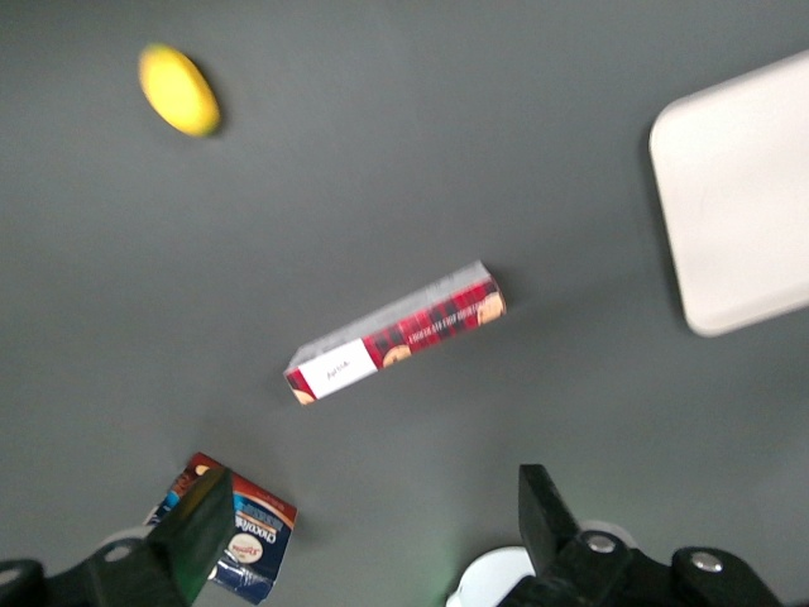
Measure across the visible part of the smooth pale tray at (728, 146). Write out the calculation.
True size ≈ 28.3 cm
Edges: (729, 81), (729, 330)
Apparent size = 330 - 81 = 249 px
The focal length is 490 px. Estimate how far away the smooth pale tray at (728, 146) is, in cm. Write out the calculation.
Depth = focal length · true size / apparent size = 490 · 28.3 / 249 = 55.7 cm
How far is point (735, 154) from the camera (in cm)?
53.8
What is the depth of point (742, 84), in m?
0.517
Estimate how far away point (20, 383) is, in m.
0.605
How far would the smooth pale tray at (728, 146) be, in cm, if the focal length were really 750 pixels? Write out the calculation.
Depth = focal length · true size / apparent size = 750 · 28.3 / 249 = 85.2 cm
